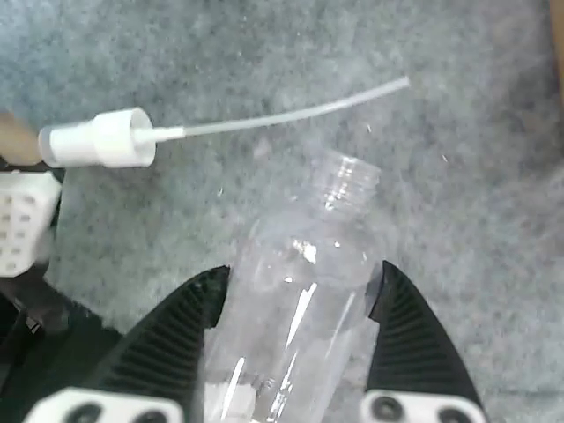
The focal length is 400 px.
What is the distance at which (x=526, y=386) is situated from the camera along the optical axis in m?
0.243

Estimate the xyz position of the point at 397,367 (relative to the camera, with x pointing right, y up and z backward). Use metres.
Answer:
(0.024, -0.035, -0.090)

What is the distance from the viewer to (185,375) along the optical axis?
0.288 ft

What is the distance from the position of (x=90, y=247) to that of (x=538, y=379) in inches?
10.55

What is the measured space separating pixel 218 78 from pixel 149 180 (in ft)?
0.190

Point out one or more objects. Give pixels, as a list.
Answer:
- bottle (300,292)

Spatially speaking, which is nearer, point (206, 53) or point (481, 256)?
point (206, 53)

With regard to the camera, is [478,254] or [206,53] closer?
[206,53]

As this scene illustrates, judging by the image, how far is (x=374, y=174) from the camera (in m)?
0.181

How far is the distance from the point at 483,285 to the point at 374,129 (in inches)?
4.13

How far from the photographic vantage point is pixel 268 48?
156 mm

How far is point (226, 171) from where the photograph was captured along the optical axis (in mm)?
181

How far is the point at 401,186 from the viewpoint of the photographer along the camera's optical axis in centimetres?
18.4

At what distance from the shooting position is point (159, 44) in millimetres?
156

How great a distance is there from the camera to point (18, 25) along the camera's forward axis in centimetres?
15.4

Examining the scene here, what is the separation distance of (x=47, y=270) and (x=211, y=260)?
0.284ft

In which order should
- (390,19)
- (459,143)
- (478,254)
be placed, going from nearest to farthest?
(390,19)
(459,143)
(478,254)

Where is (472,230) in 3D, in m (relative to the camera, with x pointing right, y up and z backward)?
(0.088, -0.009, -0.194)
